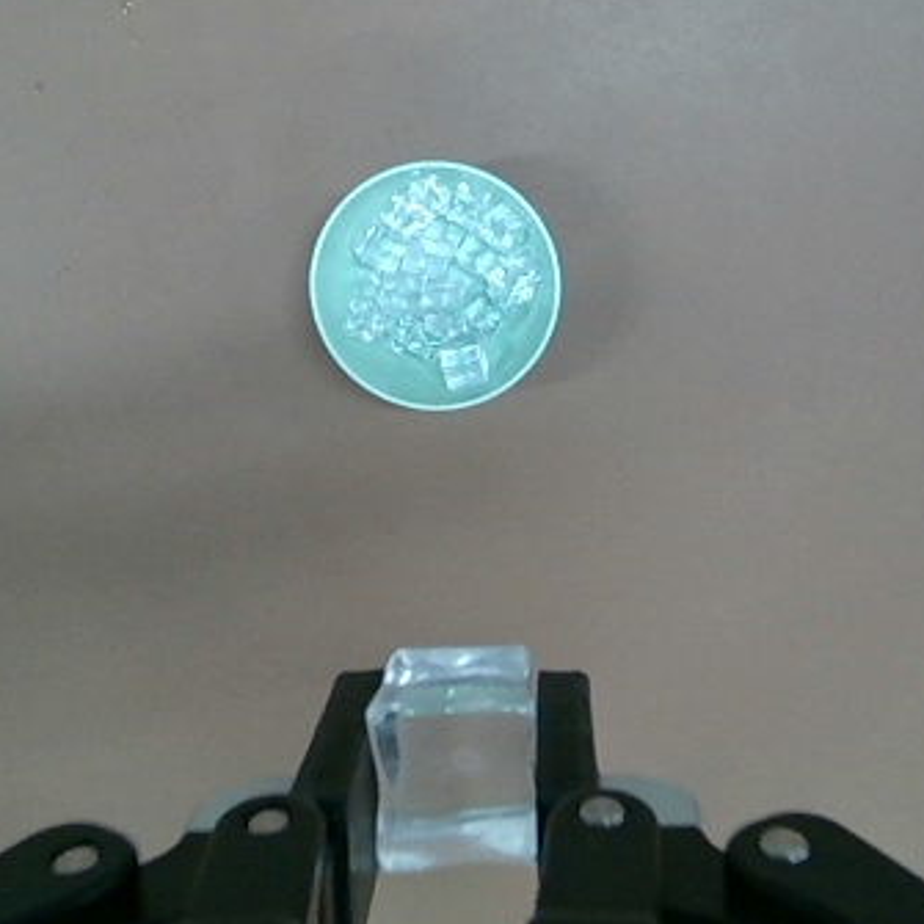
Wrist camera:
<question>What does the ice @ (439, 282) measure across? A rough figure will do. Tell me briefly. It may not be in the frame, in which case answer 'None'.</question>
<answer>10 centimeters wide.</answer>
